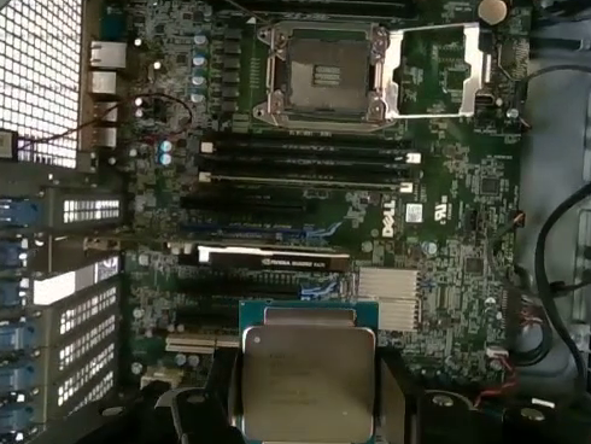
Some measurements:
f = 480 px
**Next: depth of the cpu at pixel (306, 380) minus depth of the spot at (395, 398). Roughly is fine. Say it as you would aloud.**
Two centimetres.

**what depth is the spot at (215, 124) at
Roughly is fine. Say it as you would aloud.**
Thirty-four centimetres.

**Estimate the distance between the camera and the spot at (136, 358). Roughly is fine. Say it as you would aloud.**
Thirty-five centimetres.

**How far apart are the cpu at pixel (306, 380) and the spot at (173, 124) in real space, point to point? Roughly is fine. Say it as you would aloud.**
Twenty-four centimetres.

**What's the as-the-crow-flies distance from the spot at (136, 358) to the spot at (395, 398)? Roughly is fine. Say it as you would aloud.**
Twenty-seven centimetres.

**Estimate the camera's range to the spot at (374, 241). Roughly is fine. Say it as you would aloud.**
Thirty-five centimetres.

